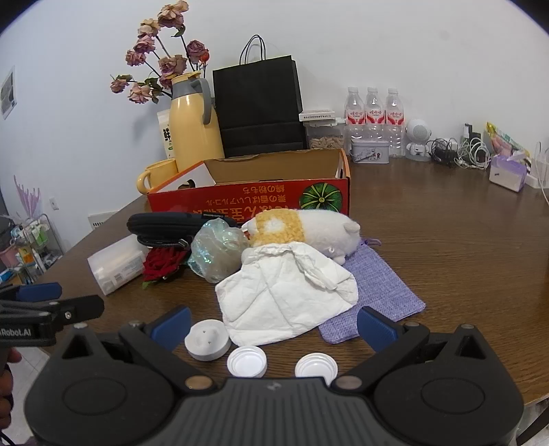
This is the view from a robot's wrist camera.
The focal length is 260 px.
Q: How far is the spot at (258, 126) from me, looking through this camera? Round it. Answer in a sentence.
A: In camera coordinates, the spot at (258, 126) has a depth of 69 cm.
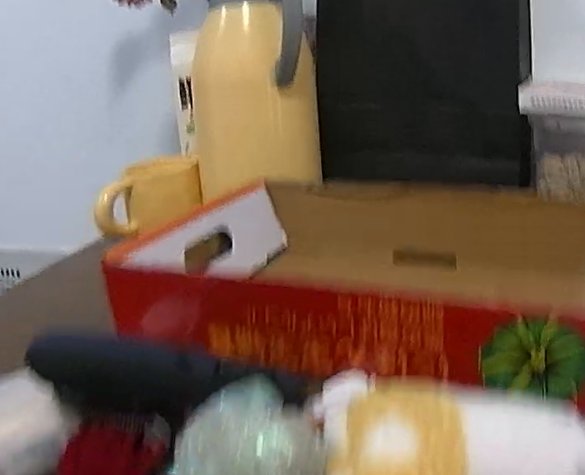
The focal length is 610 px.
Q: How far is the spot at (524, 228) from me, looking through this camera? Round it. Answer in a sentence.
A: In camera coordinates, the spot at (524, 228) has a depth of 49 cm.
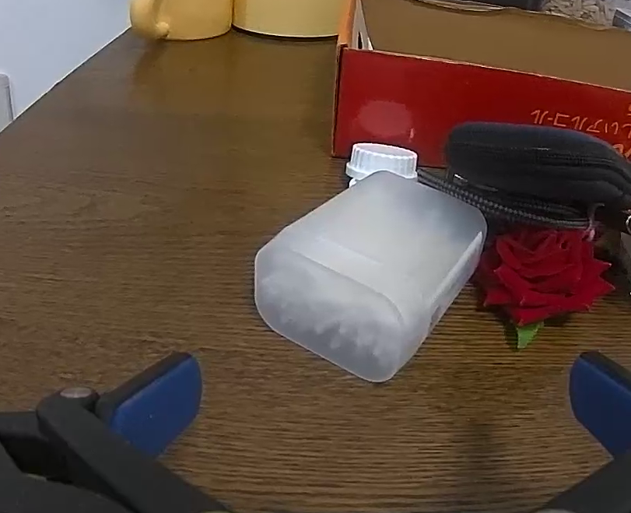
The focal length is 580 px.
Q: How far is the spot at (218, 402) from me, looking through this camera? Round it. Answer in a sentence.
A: In camera coordinates, the spot at (218, 402) has a depth of 21 cm.
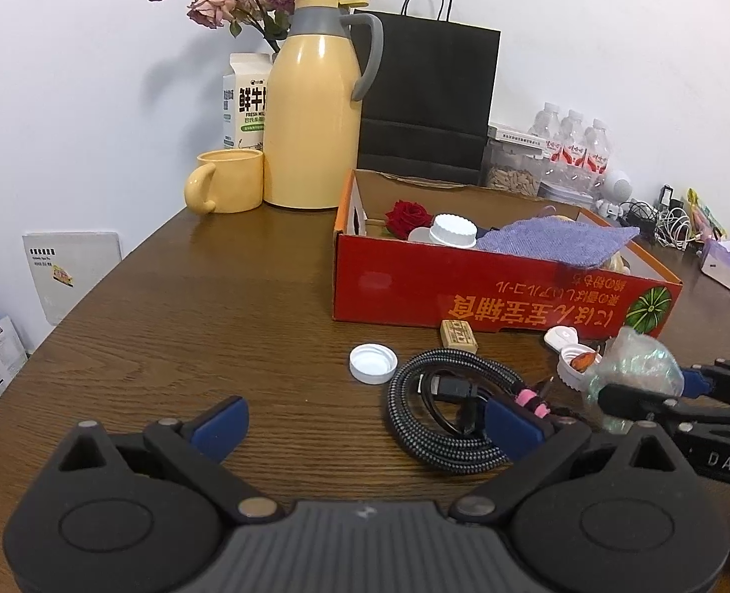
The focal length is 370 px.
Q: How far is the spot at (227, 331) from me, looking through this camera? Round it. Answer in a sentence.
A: In camera coordinates, the spot at (227, 331) has a depth of 26 cm.
